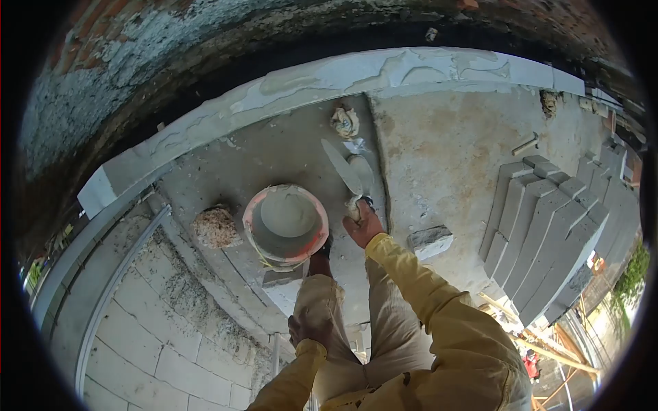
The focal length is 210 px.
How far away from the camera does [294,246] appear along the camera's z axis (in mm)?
773

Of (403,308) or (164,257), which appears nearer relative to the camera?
(403,308)

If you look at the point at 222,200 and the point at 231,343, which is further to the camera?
the point at 231,343

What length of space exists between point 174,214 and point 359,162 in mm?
895

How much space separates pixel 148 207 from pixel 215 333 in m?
0.819

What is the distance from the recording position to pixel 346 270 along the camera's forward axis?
104.3 cm

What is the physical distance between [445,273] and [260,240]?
3.460 feet

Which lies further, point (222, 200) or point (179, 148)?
point (222, 200)

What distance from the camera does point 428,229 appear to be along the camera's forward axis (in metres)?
0.921

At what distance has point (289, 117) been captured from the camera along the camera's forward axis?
28.06 inches

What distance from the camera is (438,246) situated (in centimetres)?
85.1

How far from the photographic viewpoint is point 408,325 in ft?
1.439

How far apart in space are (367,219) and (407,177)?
0.396 m

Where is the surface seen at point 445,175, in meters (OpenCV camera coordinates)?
(0.467, -0.101, 0.793)

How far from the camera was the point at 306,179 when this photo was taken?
830mm

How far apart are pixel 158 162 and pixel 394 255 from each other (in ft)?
2.330

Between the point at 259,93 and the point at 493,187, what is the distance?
1.073 metres

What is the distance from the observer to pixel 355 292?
1.133m

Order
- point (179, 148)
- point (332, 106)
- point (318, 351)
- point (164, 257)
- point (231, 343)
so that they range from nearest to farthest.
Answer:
point (318, 351), point (179, 148), point (332, 106), point (164, 257), point (231, 343)

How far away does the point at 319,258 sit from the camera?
789 mm

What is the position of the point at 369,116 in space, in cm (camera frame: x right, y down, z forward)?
(13.0, -30.5, 72.7)

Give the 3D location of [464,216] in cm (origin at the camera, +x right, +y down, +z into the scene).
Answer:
(65.2, 8.2, 90.6)

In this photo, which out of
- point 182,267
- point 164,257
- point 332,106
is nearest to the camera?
point 332,106
